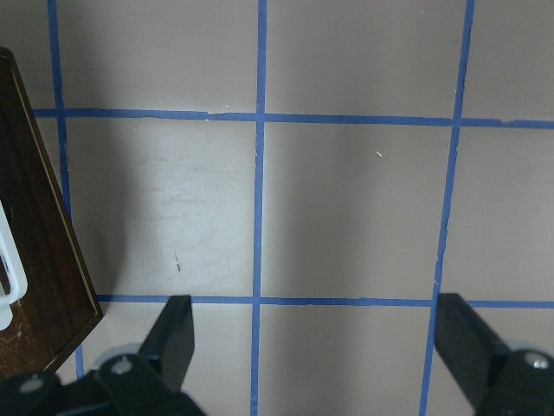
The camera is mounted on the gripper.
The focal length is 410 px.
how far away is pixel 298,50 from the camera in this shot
about 47.0cm

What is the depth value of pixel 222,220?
about 51.1cm

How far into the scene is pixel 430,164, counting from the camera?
about 50.2cm

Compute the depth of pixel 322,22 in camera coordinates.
about 46.4cm

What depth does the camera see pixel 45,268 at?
about 43.5cm

